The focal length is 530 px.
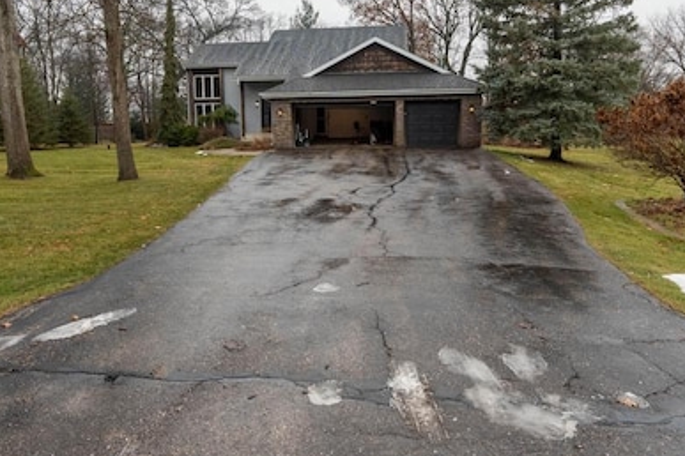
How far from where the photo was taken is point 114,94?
13189 mm

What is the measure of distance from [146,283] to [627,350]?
15.2 ft

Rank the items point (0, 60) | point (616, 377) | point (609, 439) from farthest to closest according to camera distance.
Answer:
point (0, 60)
point (616, 377)
point (609, 439)

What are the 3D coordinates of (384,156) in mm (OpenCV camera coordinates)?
(1479, -2656, 19076)

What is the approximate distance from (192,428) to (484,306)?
10.3 feet

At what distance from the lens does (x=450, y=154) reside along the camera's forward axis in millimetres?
19484

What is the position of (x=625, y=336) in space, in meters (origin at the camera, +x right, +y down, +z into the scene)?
(2.41, 0.91, 4.82)

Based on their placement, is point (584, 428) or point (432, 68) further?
point (432, 68)

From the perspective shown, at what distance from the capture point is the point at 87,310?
4.98m

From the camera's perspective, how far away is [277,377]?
3785 millimetres

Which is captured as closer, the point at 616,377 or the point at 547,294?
the point at 616,377

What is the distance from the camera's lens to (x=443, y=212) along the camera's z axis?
32.8 ft

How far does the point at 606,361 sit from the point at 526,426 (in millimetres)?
1348

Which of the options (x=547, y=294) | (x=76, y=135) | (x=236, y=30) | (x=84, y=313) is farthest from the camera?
(x=236, y=30)

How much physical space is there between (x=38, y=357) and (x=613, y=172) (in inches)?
711

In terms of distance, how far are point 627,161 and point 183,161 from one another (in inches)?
549

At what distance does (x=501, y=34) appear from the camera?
771 inches

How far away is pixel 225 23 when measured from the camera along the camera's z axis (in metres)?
45.5

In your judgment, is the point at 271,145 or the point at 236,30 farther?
the point at 236,30

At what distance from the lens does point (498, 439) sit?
3177 millimetres

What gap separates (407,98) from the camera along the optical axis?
71.7 ft

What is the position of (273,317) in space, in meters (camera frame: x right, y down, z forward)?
(-0.65, 0.80, 4.87)

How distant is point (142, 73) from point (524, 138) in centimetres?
3189
